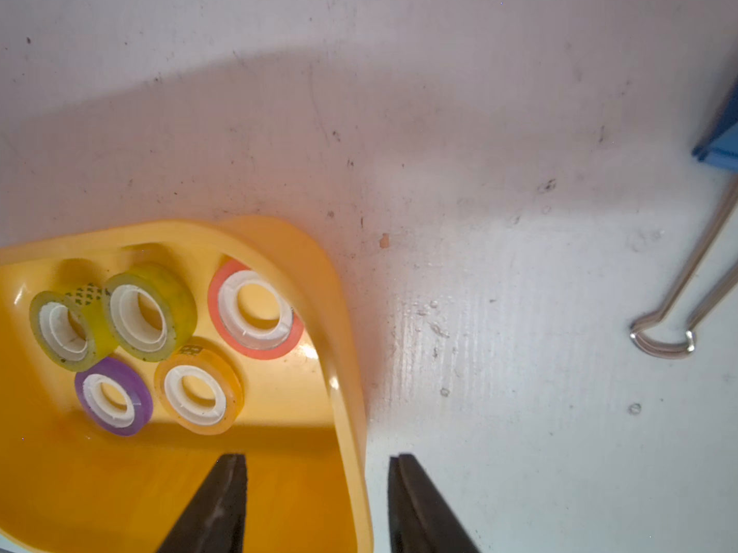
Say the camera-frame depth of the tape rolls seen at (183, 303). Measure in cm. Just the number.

17.0

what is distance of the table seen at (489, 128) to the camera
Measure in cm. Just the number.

13.7

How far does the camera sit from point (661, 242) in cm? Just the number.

14.2

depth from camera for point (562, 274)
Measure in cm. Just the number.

15.1

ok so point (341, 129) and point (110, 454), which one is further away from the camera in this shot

point (110, 454)

